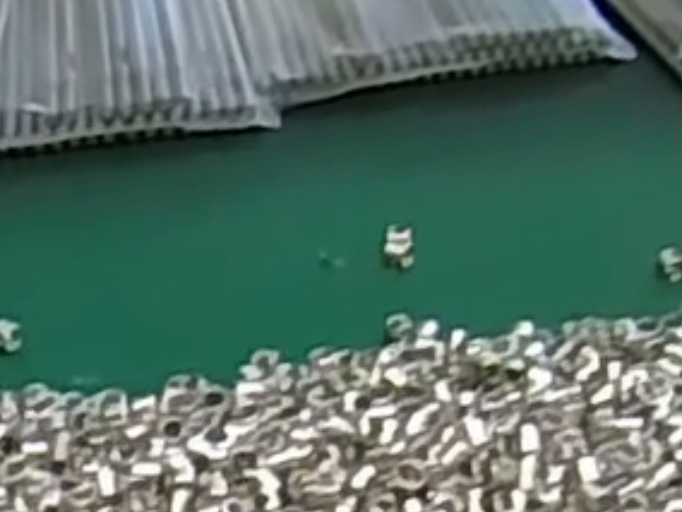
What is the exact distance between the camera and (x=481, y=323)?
0.584 meters

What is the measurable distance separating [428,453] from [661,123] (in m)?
0.305

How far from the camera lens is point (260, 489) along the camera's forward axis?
458mm

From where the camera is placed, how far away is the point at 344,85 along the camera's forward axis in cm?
74.3

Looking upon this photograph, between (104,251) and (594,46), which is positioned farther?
(594,46)

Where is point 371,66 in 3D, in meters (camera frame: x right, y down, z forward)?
(0.015, -0.093, 0.749)

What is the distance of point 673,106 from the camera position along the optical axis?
2.374 feet

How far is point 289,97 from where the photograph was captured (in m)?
0.734

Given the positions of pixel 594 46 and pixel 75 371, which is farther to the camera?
pixel 594 46

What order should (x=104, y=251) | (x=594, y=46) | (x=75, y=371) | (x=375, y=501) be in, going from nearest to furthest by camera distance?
1. (x=375, y=501)
2. (x=75, y=371)
3. (x=104, y=251)
4. (x=594, y=46)

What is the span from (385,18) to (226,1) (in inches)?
3.42

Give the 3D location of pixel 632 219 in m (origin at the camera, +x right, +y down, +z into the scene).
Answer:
(0.124, -0.015, 0.634)

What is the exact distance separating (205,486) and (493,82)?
342 millimetres

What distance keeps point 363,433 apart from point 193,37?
0.355 metres

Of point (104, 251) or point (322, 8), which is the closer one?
point (104, 251)

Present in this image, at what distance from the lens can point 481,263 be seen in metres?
0.617

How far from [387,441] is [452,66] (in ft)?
1.067

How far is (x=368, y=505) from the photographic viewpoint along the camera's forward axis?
17.39 inches

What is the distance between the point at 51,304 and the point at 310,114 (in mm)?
175

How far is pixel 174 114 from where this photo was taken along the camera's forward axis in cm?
71.8

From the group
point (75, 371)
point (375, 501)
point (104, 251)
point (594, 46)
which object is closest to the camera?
point (375, 501)

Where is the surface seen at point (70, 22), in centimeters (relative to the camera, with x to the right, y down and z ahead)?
(-13.7, -11.8, 79.2)

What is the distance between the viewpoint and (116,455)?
49.9 cm
